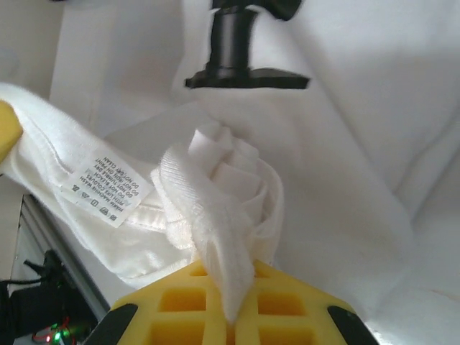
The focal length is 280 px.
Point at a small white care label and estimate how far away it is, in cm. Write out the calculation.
Position in the image: (106, 187)
Edges: (79, 166), (131, 211)
Span in pixels = sqrt((131 - 79)**2 + (211 - 166)**2) = 69 px
Physical span ~ 3.2 cm
Distance = focal length * physical span / span in pixels = 280 * 3.2 / 69 = 13.0 cm
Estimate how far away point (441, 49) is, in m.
0.135
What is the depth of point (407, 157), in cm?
14.2
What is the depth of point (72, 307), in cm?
39.9
